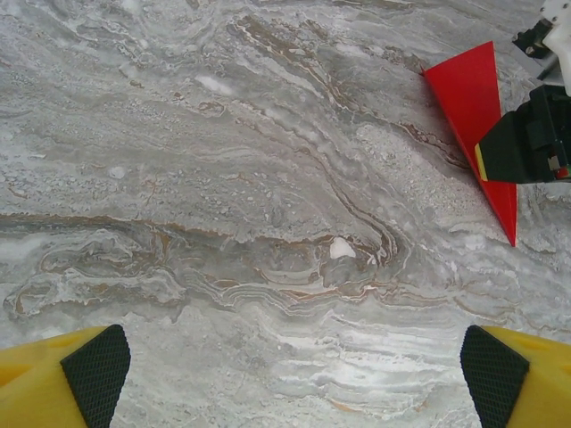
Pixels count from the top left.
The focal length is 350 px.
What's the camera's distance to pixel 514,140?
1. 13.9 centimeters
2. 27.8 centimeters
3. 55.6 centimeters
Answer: 2
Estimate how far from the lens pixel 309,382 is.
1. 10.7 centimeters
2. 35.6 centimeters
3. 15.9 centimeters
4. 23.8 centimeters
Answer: 4
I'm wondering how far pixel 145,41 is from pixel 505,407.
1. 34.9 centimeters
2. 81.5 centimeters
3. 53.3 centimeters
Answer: 1
